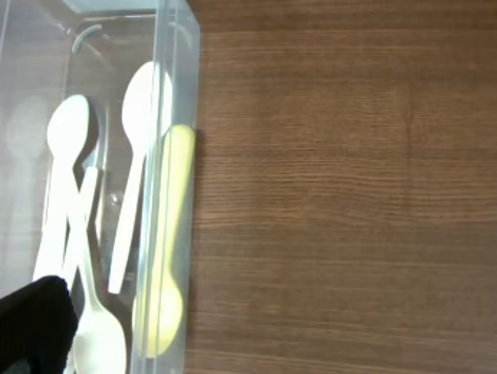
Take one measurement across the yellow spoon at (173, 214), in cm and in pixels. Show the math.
True size ~ 15.7 cm
Edges: (152, 358), (187, 127)
Size in pixels = sqrt((187 - 152)**2 + (358 - 127)**2) = 234 px
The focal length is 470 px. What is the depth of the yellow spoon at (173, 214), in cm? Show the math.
Depth = focal length * true size / size in pixels = 470 * 15.7 / 234 = 31.5 cm
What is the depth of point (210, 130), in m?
0.354
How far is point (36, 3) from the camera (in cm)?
34.0
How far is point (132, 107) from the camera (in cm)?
35.1
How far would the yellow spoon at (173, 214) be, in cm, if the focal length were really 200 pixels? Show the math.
Depth = focal length * true size / size in pixels = 200 * 15.7 / 234 = 13.4 cm
